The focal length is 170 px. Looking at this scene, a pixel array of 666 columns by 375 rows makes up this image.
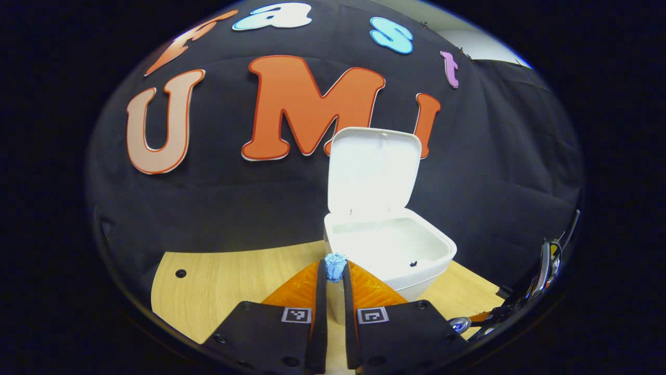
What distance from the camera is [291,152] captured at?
0.394 meters

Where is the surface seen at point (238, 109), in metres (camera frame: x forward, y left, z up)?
(0.281, 0.208, 0.203)

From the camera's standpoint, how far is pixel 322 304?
0.067 meters

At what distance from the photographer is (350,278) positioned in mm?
100

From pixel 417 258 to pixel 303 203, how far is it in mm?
355

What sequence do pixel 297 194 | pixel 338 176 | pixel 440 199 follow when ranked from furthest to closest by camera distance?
pixel 440 199 → pixel 297 194 → pixel 338 176

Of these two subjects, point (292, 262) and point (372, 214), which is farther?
point (292, 262)

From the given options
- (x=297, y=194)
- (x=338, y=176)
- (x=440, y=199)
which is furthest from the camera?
(x=440, y=199)

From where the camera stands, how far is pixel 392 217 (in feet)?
1.091

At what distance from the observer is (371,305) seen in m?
0.066

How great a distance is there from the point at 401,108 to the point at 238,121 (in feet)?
1.533

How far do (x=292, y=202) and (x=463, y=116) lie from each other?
901mm

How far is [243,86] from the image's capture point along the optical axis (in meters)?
0.253

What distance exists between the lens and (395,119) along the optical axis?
447 mm

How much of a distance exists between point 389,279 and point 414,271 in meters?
0.038

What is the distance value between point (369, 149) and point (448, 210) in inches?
27.83

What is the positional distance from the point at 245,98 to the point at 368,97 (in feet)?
1.007

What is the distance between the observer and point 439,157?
57.5cm

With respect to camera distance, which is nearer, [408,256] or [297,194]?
[408,256]

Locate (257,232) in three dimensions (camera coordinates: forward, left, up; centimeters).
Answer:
(48.7, 24.3, -15.5)

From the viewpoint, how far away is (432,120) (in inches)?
19.63

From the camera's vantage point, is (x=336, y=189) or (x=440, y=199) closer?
(x=336, y=189)

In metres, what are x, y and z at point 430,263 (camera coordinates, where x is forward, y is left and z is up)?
(0.182, -0.136, -0.115)
